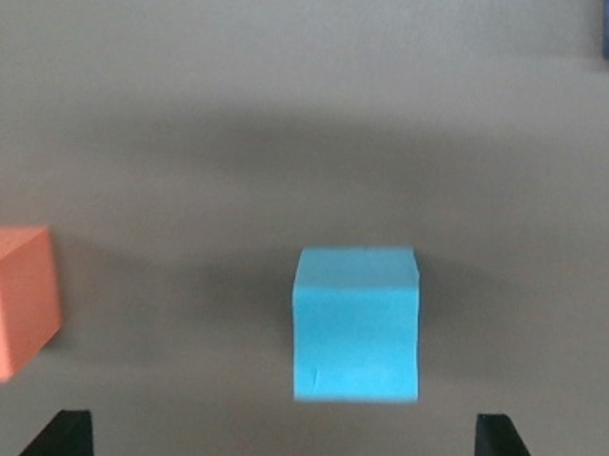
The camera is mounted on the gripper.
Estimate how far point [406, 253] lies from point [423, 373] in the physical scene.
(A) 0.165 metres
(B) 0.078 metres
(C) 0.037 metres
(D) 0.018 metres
B
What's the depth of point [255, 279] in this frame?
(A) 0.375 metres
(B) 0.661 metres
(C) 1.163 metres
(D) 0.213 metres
A
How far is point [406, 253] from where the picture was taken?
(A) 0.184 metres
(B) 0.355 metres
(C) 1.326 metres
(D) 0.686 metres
B
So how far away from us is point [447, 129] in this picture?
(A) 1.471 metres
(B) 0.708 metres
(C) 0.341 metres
C
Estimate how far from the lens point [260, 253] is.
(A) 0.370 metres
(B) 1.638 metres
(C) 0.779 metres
A
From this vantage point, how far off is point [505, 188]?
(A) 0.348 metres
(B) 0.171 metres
A
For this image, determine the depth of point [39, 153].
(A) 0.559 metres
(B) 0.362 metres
B
